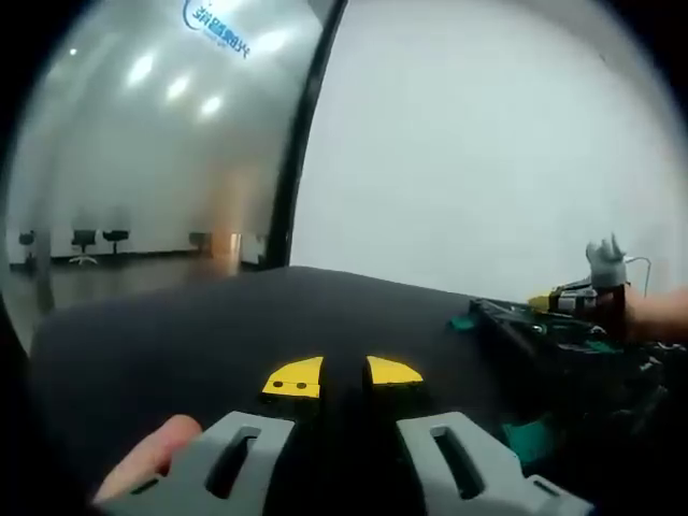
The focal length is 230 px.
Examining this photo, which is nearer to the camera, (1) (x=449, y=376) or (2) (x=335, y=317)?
(1) (x=449, y=376)

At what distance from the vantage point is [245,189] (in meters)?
0.514

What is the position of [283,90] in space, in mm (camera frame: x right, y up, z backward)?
(-194, 493, -520)

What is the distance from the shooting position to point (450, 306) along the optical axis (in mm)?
409

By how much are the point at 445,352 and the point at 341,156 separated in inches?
23.94

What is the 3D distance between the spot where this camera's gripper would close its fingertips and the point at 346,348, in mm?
73

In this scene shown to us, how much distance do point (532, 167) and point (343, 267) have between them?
0.677m

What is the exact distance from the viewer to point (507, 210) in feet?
1.717

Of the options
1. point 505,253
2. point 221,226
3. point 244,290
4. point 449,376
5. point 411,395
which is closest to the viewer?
point 411,395

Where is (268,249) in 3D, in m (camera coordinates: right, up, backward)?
(-0.247, 0.023, -0.669)

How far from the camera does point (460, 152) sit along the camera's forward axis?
550mm

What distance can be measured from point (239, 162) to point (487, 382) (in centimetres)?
59.3

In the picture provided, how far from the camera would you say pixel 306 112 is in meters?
0.638

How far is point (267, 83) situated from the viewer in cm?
44.9

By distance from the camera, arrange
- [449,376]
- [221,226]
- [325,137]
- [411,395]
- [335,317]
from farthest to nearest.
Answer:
[325,137] → [221,226] → [335,317] → [449,376] → [411,395]

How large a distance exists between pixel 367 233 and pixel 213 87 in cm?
54.8

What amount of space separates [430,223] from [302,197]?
1.276 ft

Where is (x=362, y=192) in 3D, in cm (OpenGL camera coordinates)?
(4.0, 18.5, -63.3)

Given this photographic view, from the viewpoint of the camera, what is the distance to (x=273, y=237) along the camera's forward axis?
669 mm

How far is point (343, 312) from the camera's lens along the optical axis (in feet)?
0.960

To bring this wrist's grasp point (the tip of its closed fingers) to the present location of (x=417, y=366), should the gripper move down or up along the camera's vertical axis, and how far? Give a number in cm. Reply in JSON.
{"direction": "down", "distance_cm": 4.1}

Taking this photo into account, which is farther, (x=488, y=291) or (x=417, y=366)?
(x=488, y=291)

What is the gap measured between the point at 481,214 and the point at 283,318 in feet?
1.864

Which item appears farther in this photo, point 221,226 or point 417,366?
point 221,226

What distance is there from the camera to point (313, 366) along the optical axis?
103 millimetres

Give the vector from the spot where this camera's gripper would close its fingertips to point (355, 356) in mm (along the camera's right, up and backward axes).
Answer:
(8, -33, -55)

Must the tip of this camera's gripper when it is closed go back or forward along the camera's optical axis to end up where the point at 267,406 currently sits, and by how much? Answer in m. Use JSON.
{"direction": "back", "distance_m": 0.059}
